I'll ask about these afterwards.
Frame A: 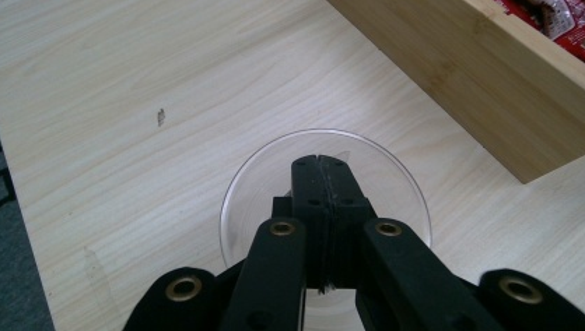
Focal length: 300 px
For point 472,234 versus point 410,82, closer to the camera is point 472,234.
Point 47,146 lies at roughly 22.6 centimeters from the camera.
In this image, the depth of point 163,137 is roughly 22.6 centimeters.
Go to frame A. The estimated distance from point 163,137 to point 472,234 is 22.2 centimeters.
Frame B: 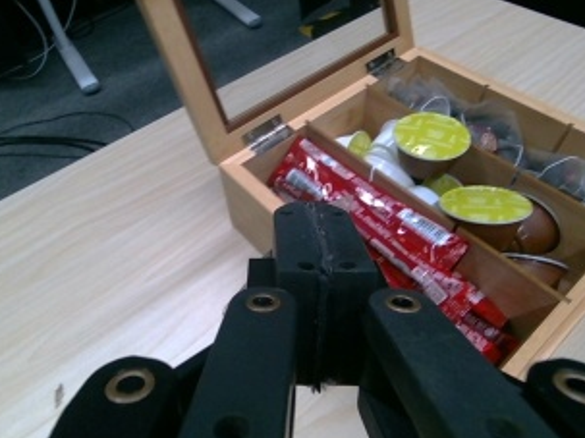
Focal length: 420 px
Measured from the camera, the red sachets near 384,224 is 27.1 centimeters away.
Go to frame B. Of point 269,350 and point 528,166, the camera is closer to point 269,350.
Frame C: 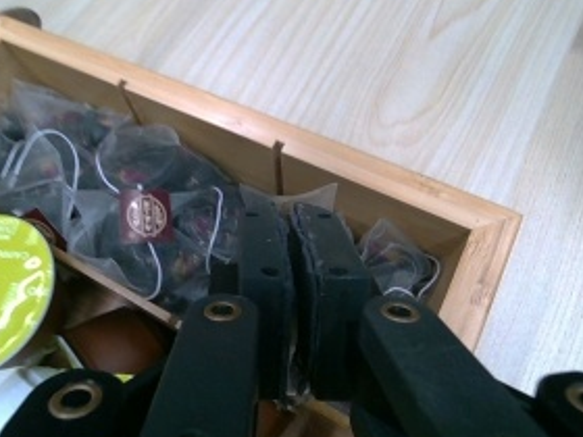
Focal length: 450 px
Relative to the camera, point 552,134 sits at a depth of 24.9 centimeters.
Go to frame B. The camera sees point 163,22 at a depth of 26.2 centimeters.
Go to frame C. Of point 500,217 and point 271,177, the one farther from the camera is point 271,177.
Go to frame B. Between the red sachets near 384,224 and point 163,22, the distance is 19.2 centimeters.
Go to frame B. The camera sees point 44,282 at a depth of 34.0 centimeters.
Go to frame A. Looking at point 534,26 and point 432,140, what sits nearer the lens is point 534,26.
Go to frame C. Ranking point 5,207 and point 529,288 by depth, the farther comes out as point 529,288.
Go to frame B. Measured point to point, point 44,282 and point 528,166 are 40.9 centimeters apart.
